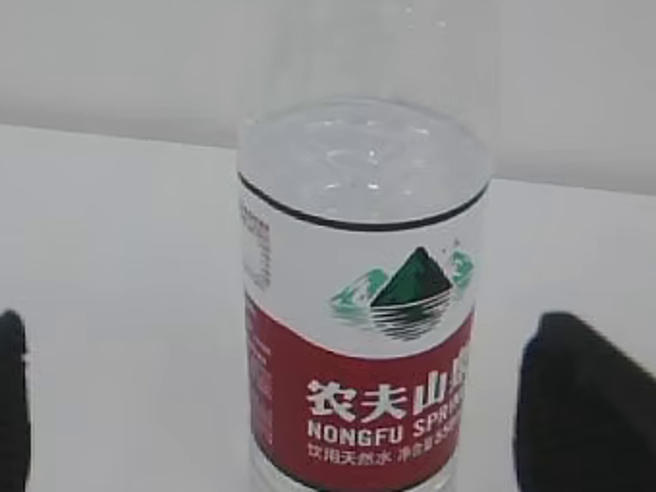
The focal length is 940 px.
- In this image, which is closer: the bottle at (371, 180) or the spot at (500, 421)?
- The bottle at (371, 180), it seems.
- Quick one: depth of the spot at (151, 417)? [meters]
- The camera is 0.345 meters from the spot at (151, 417).
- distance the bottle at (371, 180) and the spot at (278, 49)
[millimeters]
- roughly 37 millimeters
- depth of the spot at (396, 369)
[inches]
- Its depth is about 9.6 inches.
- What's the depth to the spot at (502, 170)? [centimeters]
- Roughly 50.3 centimeters.
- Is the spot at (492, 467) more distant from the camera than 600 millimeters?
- no
